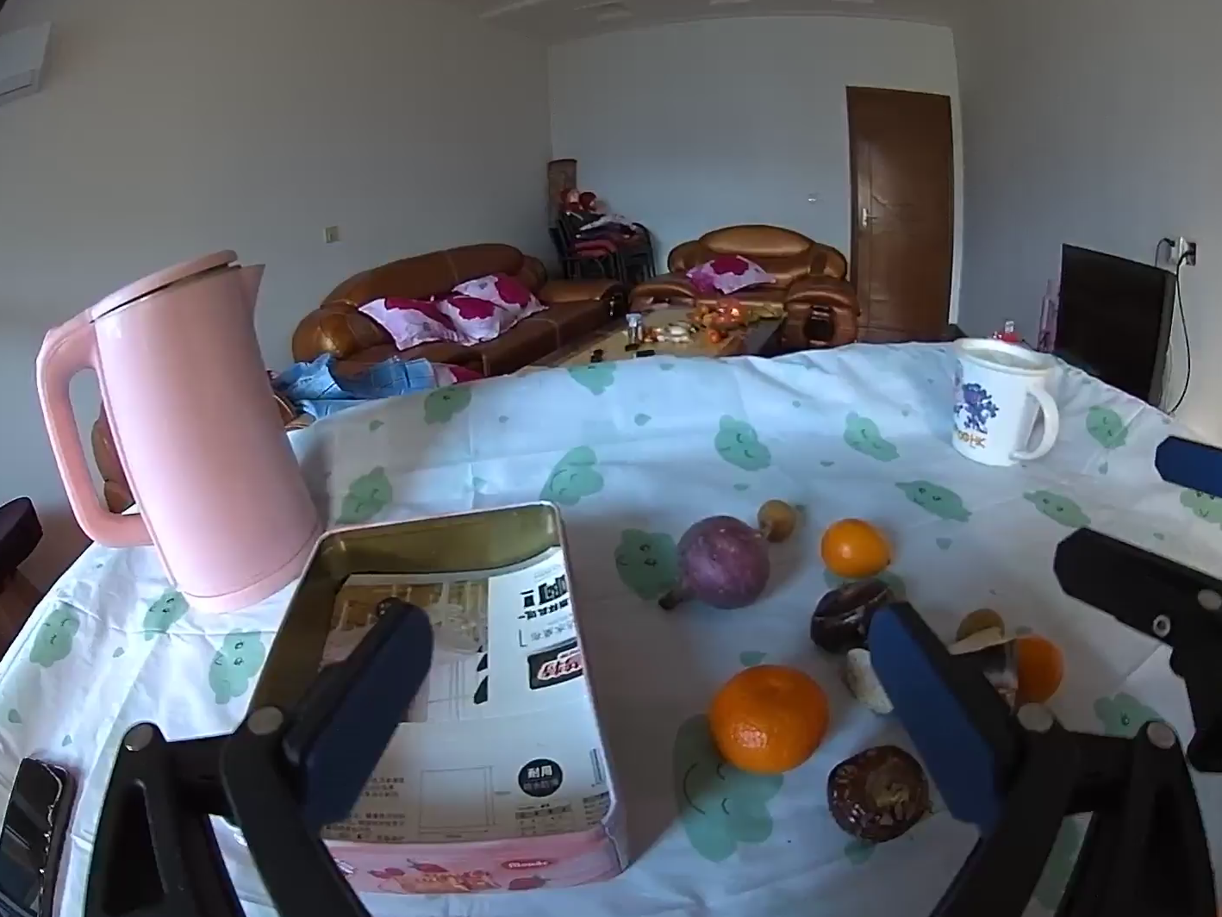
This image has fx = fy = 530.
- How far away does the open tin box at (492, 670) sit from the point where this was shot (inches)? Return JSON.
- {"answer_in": 9.4}
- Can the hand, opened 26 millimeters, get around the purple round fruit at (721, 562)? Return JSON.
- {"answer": false}
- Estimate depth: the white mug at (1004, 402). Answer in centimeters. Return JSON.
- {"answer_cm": 36.7}
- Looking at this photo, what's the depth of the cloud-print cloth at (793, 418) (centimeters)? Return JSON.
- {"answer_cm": 46.1}
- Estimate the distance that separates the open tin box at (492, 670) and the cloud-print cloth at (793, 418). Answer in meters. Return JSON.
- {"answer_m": 0.335}
